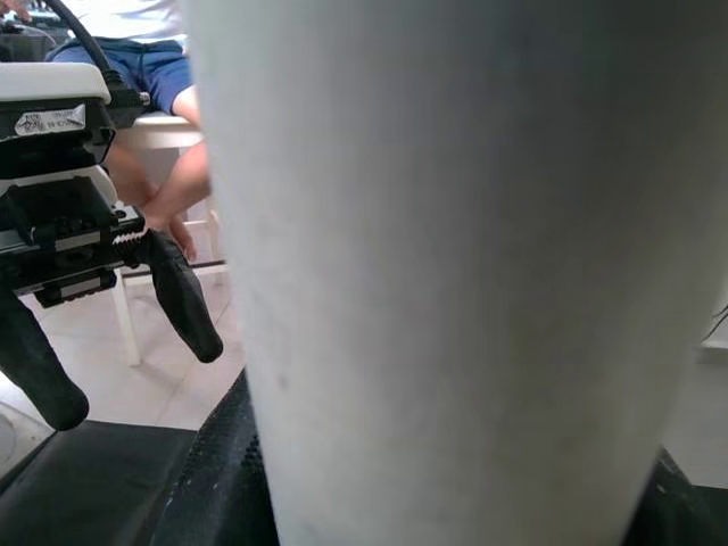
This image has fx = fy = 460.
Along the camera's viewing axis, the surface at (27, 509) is 19.0 cm out.
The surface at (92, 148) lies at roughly 19.2 cm from the camera.
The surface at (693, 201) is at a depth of 4.4 cm.
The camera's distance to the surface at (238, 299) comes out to 5.8 cm.
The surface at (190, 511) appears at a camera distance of 6.1 cm.
